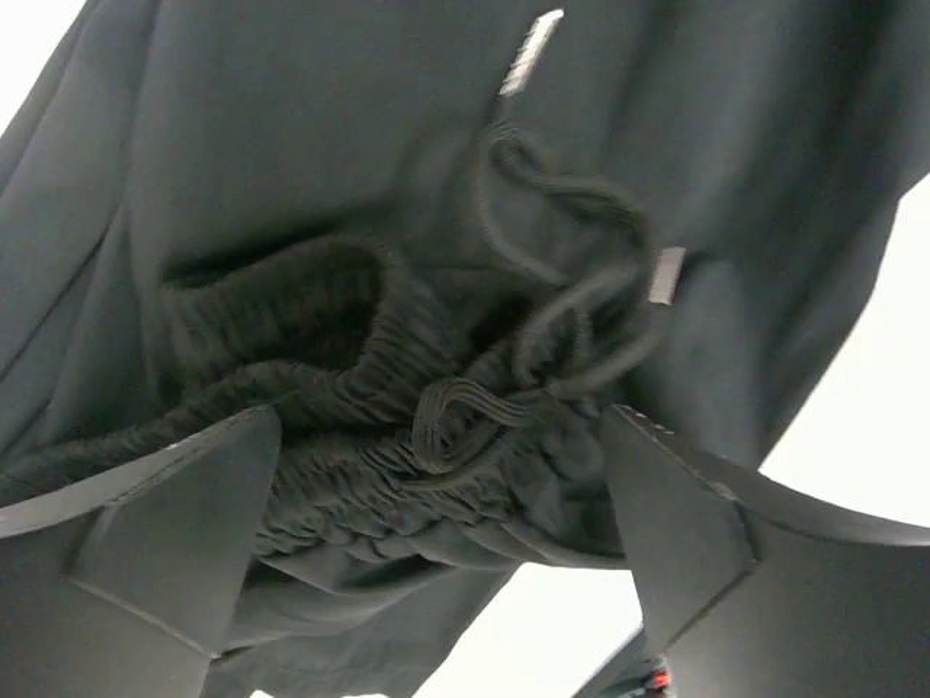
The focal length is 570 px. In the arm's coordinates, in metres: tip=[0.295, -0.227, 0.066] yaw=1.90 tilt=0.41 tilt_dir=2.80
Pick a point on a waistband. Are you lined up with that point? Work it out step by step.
Waistband: at (334, 436)
Spot straight below the gripper: (436, 420)
Gap right in the picture: about -0.026 m
Gap up in the picture: about -0.006 m
Picture right, in the arm's axes = (cos(yaw), sin(yaw)) = (cos(1.90), sin(1.90)) = (-0.323, 0.946)
Picture up, in the arm's axes = (-sin(yaw), cos(yaw)) = (-0.946, -0.323)
Move = gap right * picture right + gap up * picture up = -0.026 * (-0.323, 0.946) + (-0.006) * (-0.946, -0.323) = (0.014, -0.023) m
New position = tip + move = (0.295, -0.227) + (0.014, -0.023) = (0.309, -0.250) m
Distance to move = sqrt(0.014^2 + (-0.023)^2) = 0.027 m
Lined up (within 0.02 m)? 0.027 >= 0.02, so no
